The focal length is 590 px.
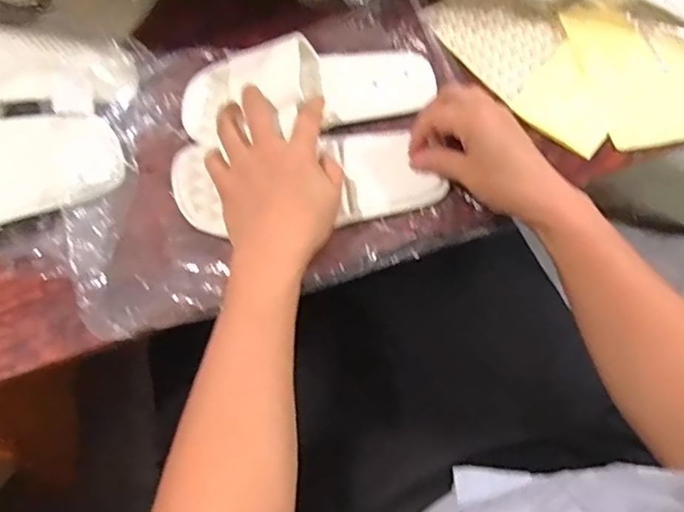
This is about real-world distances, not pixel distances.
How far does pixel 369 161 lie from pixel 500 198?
0.12 m

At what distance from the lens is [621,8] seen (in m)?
0.57

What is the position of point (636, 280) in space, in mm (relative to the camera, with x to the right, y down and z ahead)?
(216, 18, 430)

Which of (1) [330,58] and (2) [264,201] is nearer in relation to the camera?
(2) [264,201]

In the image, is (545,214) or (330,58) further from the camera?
(330,58)

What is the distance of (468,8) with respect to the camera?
62.8cm

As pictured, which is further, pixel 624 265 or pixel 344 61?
pixel 344 61

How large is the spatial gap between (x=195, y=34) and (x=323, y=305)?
372mm

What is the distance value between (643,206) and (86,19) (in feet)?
3.54

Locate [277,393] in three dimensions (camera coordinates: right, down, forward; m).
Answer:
(-0.043, 0.093, 0.393)

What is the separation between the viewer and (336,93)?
1.804 feet

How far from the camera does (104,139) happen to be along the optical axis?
520 mm

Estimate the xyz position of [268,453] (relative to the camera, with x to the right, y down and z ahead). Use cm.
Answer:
(-4.7, 12.5, 37.1)

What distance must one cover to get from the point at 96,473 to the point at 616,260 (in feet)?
2.80

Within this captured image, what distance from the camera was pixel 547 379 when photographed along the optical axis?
516 mm

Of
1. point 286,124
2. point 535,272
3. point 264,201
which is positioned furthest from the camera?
point 535,272

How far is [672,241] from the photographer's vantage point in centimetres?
122.4

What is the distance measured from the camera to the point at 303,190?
0.43 meters

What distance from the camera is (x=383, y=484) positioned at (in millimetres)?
503

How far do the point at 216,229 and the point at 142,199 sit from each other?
6.8 centimetres

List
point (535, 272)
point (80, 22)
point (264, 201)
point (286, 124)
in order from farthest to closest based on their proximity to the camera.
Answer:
1. point (80, 22)
2. point (535, 272)
3. point (286, 124)
4. point (264, 201)

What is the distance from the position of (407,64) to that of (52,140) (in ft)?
1.08

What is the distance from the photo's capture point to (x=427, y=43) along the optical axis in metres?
0.58
